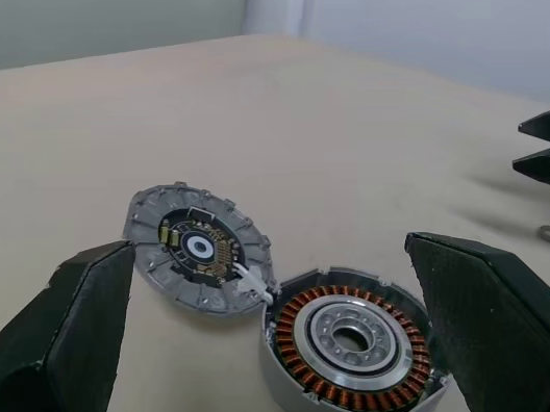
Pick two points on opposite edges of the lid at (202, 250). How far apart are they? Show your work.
Physical span ≈ 8.3 cm
Edge pixels: (125, 226), (272, 272)
Apparent span = √((272 - 125)² + (272 - 226)²) = 154 px
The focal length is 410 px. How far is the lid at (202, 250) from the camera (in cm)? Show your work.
Depth = focal length × physical span / apparent span = 410 × 8.3 / 154 = 22.1 cm
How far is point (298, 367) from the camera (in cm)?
18.5
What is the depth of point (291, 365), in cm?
18.6
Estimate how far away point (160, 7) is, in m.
0.938
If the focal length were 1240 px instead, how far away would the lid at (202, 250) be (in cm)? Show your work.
Depth = focal length × physical span / apparent span = 1240 × 8.3 / 154 = 66.8 cm
